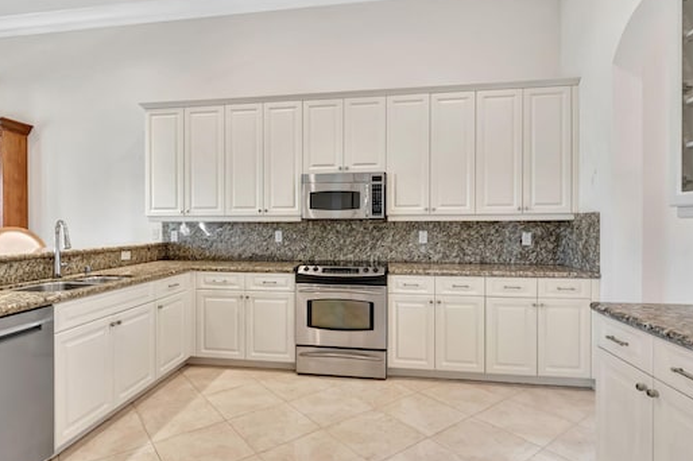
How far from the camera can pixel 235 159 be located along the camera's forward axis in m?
3.88

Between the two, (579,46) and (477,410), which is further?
(579,46)

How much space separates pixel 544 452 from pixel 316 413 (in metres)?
1.37

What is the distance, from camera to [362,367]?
11.5ft

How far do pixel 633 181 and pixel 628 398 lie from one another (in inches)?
71.8

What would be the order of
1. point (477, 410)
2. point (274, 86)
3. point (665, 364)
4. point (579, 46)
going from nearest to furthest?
point (665, 364), point (477, 410), point (579, 46), point (274, 86)

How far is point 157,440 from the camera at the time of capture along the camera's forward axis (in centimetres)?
246

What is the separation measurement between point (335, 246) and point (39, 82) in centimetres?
379

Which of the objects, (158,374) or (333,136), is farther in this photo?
(333,136)

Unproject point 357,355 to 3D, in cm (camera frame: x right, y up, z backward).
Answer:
(9, -103, -351)

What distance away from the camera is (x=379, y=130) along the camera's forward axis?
12.2ft

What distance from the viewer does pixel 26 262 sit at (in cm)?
259

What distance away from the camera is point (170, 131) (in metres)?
3.92

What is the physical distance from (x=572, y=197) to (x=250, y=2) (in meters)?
3.53

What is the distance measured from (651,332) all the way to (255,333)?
9.26 ft

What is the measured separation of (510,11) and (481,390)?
10.9 feet

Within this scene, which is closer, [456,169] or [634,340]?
[634,340]

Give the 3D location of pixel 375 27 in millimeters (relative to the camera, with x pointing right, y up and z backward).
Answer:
(274, 1980, -4101)

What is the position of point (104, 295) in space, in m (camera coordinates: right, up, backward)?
(-1.51, -0.41, -2.54)

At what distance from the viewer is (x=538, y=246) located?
394cm

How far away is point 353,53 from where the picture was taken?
4.14m

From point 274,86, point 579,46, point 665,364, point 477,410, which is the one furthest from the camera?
point 274,86

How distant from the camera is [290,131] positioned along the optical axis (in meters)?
3.81
